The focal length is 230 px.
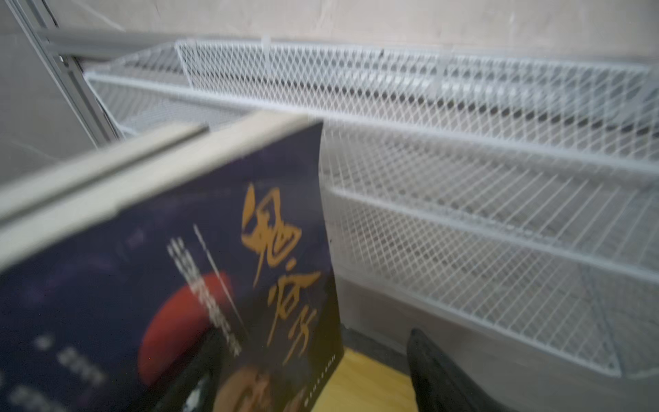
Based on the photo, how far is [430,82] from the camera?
0.180 m

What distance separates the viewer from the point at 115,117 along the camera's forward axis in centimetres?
22.6

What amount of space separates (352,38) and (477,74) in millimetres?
109

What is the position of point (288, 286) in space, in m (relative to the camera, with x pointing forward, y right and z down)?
(0.128, -0.015, 0.042)

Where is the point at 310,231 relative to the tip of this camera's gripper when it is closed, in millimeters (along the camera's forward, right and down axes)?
(39, -1, -37)

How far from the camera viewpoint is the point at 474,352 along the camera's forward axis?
1.190 ft

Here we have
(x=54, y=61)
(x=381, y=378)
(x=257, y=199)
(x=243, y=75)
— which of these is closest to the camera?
(x=257, y=199)

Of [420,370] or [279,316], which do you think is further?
[279,316]

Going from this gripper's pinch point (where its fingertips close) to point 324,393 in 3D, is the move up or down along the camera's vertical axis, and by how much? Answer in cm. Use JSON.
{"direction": "down", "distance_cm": 10.2}

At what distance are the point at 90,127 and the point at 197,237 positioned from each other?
611 mm

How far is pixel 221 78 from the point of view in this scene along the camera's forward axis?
0.262 meters

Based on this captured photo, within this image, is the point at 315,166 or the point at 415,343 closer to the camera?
the point at 415,343

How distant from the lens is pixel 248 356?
0.118m

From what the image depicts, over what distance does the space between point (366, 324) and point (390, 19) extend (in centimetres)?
43.4

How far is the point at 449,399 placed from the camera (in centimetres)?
6.8

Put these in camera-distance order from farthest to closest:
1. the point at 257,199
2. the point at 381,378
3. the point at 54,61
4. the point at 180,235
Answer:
the point at 54,61
the point at 381,378
the point at 257,199
the point at 180,235

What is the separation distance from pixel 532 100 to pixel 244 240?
0.684 feet

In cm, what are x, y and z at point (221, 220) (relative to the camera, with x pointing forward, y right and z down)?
(8.5, -3.4, 0.5)

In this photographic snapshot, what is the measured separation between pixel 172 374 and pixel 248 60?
0.252 meters

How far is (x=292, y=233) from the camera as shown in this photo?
12.1 cm

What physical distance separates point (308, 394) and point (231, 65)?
300mm

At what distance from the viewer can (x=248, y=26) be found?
24.9cm

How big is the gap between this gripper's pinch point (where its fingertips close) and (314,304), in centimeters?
6.2

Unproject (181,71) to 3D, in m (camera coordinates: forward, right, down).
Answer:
(0.277, -0.159, -0.151)

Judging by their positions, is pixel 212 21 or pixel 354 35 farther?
pixel 212 21

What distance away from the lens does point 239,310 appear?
10.3 centimetres

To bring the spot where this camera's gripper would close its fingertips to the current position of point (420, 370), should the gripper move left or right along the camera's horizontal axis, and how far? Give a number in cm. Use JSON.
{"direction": "right", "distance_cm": 4.0}
